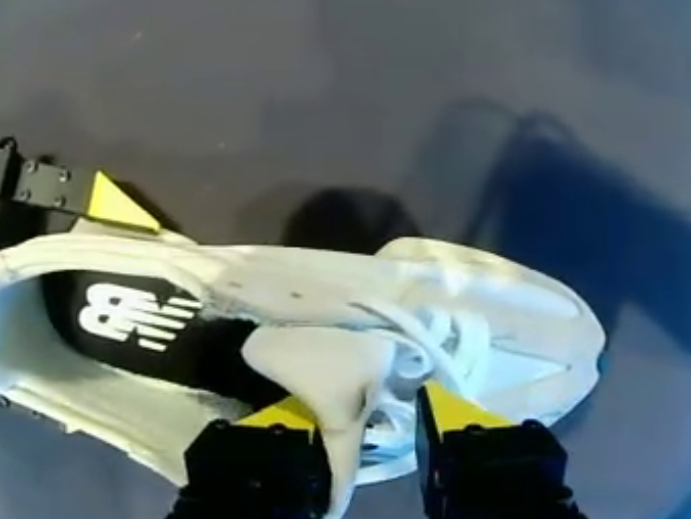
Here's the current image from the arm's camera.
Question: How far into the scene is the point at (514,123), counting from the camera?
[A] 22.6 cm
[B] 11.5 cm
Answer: [A]

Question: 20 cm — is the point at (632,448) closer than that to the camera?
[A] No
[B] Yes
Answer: [A]

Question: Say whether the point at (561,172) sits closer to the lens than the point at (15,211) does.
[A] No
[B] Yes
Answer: [A]

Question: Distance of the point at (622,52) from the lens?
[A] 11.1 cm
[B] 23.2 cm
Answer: [B]

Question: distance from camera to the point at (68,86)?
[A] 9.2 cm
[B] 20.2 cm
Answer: [B]

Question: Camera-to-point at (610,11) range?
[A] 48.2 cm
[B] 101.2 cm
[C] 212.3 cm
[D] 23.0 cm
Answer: [D]

